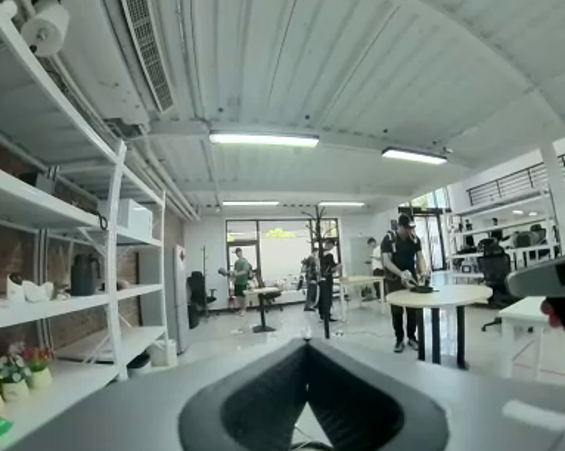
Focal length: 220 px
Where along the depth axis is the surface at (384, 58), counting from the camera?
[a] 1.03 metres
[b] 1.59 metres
b

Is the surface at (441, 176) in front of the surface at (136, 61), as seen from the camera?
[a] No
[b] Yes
a

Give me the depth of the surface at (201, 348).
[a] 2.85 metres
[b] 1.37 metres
a

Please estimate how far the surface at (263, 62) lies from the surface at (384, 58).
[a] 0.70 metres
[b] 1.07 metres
b

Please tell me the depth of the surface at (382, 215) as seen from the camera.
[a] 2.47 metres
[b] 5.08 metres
b

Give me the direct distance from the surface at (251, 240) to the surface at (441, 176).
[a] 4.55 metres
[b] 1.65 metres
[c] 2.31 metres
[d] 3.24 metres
a

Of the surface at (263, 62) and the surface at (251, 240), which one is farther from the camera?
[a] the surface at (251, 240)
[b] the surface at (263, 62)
a

